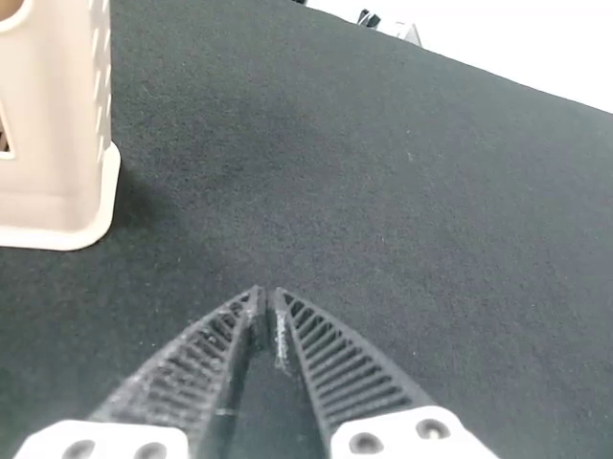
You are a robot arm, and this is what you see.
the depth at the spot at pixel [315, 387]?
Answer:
3.6 in
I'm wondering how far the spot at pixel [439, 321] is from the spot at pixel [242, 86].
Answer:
7.2 in
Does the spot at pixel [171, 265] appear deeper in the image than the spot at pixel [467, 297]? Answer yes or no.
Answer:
no
